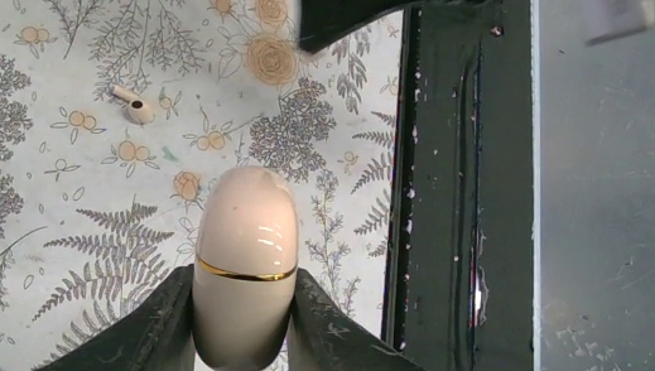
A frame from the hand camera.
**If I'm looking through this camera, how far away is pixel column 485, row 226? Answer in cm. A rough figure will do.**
45 cm.

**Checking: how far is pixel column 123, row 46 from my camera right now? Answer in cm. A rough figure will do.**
35 cm.

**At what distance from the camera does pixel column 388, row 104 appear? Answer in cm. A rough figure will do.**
44 cm.

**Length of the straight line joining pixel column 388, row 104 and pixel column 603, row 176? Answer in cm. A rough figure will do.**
23 cm.

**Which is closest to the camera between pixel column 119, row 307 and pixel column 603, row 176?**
Pixel column 119, row 307.

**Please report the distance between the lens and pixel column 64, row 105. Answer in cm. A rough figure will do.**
32 cm.

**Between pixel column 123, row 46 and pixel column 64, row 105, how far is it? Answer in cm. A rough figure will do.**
6 cm.

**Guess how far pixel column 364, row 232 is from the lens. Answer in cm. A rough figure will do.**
40 cm.

